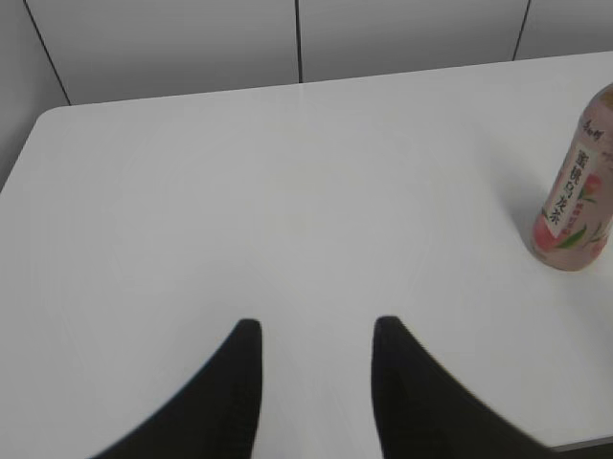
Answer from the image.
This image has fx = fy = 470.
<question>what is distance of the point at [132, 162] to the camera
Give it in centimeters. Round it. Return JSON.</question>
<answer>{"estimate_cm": 60}</answer>
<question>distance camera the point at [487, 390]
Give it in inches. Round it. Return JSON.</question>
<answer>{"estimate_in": 15}</answer>
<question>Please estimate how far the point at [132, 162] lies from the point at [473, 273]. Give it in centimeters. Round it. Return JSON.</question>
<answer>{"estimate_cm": 42}</answer>
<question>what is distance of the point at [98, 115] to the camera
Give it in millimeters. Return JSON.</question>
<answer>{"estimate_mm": 676}</answer>
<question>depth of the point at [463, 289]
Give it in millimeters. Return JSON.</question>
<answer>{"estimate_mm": 443}</answer>
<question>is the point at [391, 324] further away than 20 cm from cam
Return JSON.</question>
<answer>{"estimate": false}</answer>
